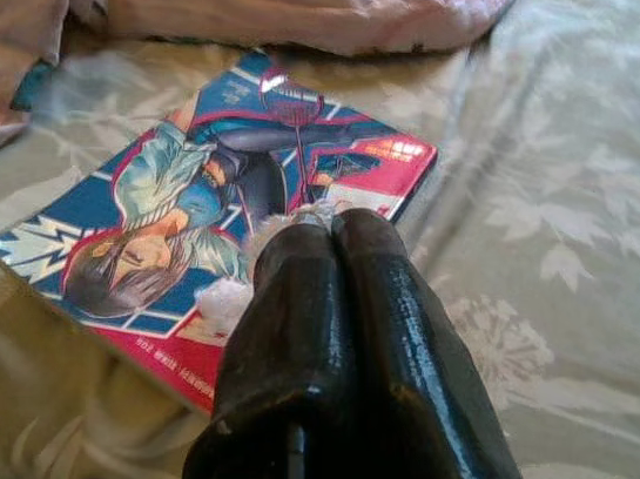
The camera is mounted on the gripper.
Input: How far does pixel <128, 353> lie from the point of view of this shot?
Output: 0.199 m
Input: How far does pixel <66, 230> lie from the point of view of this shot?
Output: 0.230 m
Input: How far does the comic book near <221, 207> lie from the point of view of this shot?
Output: 0.251 m
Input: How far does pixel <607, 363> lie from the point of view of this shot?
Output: 0.231 m
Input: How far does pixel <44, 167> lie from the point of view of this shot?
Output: 0.260 m
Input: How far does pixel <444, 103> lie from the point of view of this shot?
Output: 0.338 m
